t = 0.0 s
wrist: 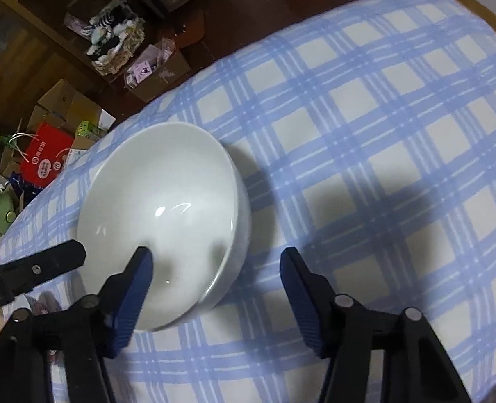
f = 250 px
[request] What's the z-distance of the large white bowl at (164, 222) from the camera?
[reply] 7.5 inches
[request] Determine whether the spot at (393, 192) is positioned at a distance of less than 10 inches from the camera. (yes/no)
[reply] yes
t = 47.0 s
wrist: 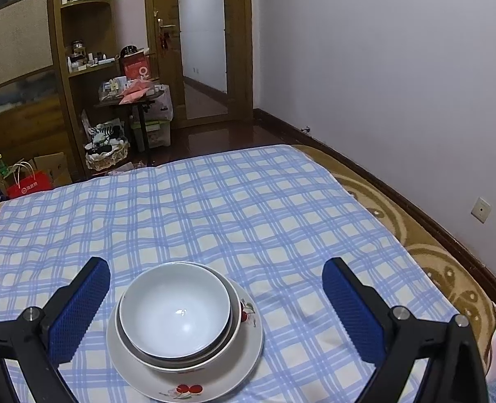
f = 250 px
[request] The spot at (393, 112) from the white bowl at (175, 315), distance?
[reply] 51.8 inches
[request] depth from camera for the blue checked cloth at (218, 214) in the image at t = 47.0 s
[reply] 19.0 inches
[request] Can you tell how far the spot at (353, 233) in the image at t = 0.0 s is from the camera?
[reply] 5.8 inches
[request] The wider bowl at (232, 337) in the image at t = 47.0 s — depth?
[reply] 9.0 inches
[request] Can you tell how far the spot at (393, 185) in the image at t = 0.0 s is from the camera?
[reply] 5.6 inches
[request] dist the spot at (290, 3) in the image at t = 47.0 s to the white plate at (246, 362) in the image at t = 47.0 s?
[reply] 79.0 inches
